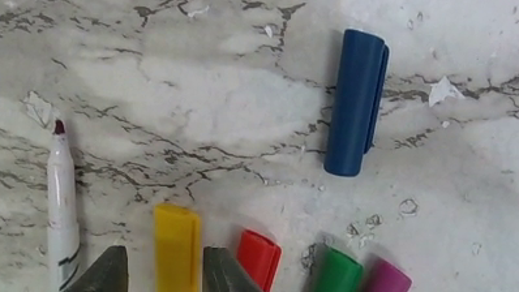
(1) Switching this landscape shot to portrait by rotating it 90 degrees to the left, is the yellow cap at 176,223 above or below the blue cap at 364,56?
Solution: Below
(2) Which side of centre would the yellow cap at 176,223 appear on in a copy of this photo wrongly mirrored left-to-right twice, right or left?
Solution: Left
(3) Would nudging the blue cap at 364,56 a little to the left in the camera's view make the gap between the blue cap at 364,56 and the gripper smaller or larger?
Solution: Smaller
